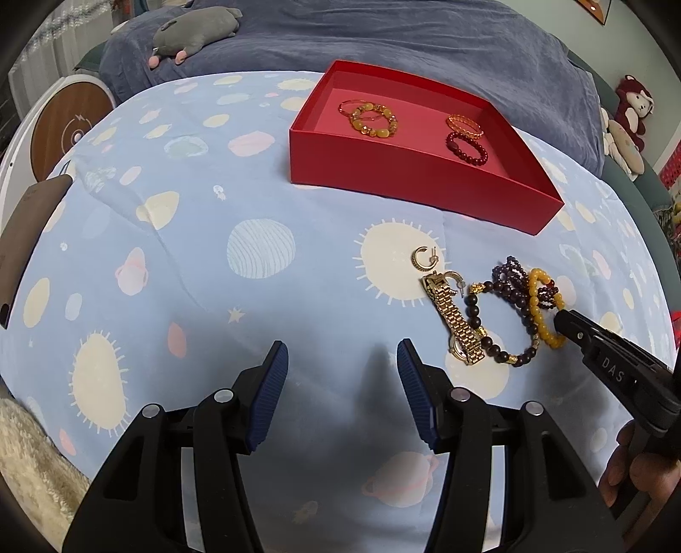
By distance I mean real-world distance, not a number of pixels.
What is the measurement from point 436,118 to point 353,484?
1.344ft

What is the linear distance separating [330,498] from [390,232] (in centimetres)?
17.4

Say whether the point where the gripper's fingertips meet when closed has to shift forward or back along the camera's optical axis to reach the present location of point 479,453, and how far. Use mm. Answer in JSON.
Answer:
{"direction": "back", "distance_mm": 81}

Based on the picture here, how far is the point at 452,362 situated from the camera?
0.470ft

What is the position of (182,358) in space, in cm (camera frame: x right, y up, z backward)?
(-8.9, -4.6, -12.3)

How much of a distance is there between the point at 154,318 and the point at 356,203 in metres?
0.17

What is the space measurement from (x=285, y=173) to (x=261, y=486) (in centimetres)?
22.2

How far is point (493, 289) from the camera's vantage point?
0.17 m

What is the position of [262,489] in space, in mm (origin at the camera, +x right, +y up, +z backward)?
(-40, -108, -96)

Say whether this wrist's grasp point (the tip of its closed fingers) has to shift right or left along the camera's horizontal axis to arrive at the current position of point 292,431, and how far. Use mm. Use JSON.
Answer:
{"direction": "left", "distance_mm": 24}

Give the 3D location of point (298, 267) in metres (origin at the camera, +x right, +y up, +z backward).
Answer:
(-0.027, 0.006, -0.162)

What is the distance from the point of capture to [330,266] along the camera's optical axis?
16.6cm

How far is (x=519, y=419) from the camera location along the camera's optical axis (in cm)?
6.0

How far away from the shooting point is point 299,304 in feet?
0.49

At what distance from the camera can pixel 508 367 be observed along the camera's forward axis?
5.64 inches

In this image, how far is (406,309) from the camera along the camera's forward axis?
157mm

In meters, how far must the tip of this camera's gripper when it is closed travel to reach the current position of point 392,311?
0.04

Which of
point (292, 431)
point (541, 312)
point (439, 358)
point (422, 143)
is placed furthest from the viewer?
point (422, 143)

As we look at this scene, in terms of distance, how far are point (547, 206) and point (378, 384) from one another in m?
0.21

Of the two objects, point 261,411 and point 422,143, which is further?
point 422,143

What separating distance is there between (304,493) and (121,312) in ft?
0.52

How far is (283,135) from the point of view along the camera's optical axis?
236mm

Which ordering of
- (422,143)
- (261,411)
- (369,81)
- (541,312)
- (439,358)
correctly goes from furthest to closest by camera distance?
(369,81), (422,143), (541,312), (439,358), (261,411)

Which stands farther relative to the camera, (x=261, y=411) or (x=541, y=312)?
(x=541, y=312)

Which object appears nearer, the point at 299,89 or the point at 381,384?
the point at 381,384

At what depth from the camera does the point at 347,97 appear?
0.985 ft

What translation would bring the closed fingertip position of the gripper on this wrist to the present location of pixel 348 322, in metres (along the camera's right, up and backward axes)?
(0.005, 0.009, -0.018)
